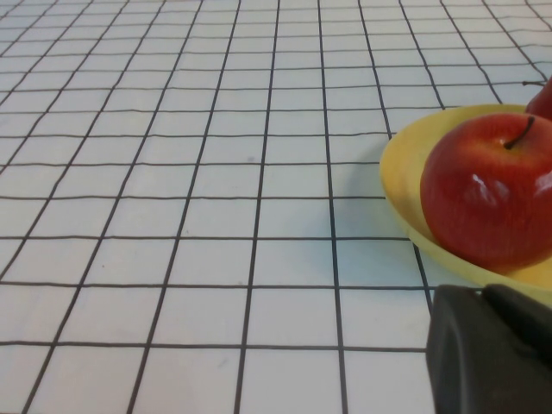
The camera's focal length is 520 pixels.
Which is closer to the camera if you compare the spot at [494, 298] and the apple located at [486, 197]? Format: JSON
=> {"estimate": "spot at [494, 298]"}
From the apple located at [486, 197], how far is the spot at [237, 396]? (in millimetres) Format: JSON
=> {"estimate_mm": 149}
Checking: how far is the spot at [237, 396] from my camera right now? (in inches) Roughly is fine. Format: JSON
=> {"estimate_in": 10}
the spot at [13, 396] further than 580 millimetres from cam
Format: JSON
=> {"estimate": false}
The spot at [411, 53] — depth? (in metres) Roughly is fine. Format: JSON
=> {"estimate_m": 0.51}
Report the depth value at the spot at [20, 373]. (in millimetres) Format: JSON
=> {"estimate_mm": 258}
